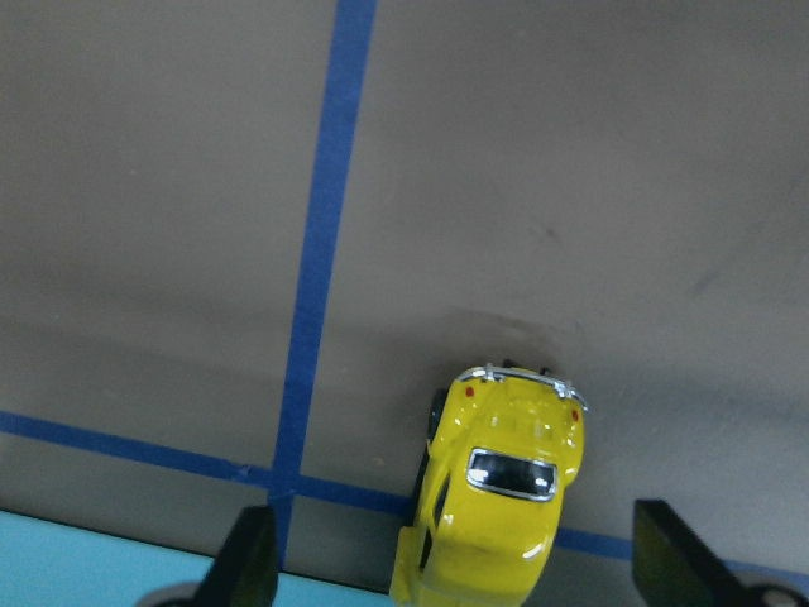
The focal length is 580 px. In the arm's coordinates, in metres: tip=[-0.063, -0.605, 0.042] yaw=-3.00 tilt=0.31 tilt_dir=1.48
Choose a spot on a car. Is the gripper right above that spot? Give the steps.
Car: pixel (501, 462)
Where the gripper would land: (451, 505)
Gap right in the image ≈ 0.014 m
Gap up in the image ≈ 0.011 m
Image right, in the arm's axes = (cos(yaw), sin(yaw)) = (cos(-3.00), sin(-3.00)) = (-0.990, -0.141)
Image up, in the arm's axes = (-sin(yaw), cos(yaw)) = (0.141, -0.990)
Move = gap right × image right + gap up × image up = 0.014 × (-0.990, -0.141) + 0.011 × (0.141, -0.990) = (-0.012, -0.013) m
Target = tip + move = (-0.063, -0.605) + (-0.012, -0.013) = (-0.075, -0.618) m
Length of the move = √((-0.012)² + (-0.013)²) = 0.018 m
Lined up (within 0.02 m)? 0.018 < 0.02, so yes
